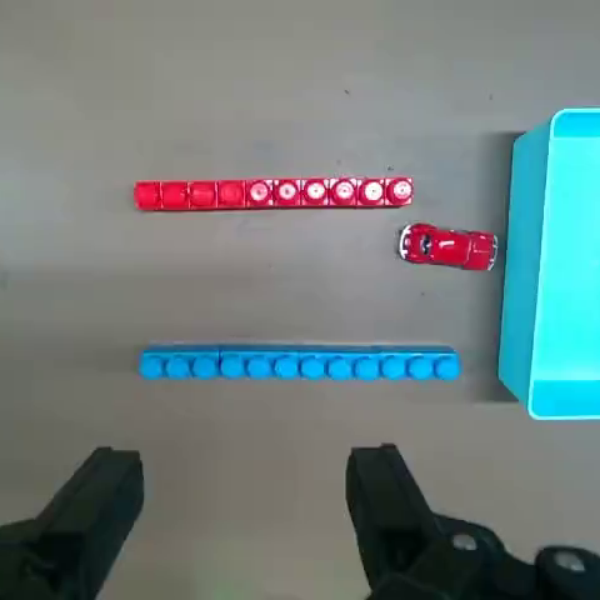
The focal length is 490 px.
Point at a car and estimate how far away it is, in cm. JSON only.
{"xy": [425, 243], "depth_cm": 56.5}
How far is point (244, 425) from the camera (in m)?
0.63
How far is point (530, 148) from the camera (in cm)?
51.0
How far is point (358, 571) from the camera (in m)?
0.67
